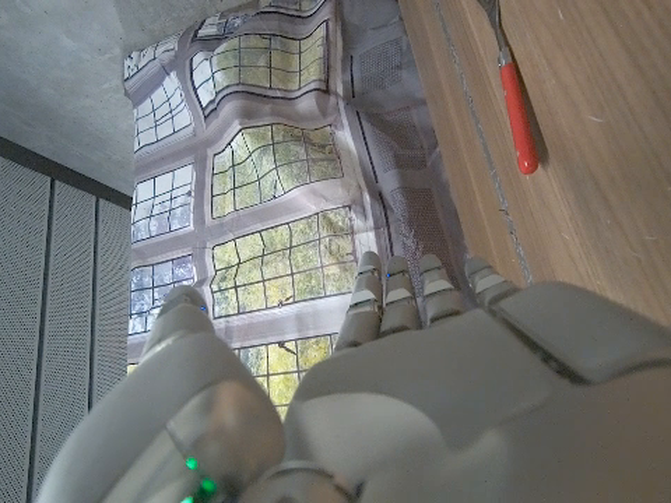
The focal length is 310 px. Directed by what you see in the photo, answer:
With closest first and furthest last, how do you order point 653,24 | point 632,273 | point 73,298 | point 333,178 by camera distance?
1. point 653,24
2. point 632,273
3. point 333,178
4. point 73,298

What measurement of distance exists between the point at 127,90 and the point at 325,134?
73.0 centimetres

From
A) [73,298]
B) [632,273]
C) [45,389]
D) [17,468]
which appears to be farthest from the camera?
[73,298]

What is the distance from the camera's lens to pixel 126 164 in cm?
154.7

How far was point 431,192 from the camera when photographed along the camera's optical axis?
0.644 m

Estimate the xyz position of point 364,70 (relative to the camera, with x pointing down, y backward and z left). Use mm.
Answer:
(-412, -780, -72)

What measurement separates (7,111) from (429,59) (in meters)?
1.511

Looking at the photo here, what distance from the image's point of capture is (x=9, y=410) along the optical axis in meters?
1.092

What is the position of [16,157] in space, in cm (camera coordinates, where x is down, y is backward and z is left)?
(-35.3, -132.0, 130.4)

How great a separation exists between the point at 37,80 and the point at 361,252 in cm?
129.0

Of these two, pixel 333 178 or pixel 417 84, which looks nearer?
pixel 333 178

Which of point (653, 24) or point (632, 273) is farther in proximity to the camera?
point (632, 273)

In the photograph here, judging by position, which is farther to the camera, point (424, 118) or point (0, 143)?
point (0, 143)

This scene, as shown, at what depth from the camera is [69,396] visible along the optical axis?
125.4cm

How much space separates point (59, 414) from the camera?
3.977 feet

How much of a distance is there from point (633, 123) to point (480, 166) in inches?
10.73

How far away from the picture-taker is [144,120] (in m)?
0.953

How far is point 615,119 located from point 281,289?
560 millimetres

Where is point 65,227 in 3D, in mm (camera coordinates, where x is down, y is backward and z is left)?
(-98, -1410, 1190)

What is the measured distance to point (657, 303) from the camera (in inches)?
6.28

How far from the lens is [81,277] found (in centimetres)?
141.3

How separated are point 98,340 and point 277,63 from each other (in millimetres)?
1348

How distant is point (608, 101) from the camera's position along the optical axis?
0.164 metres
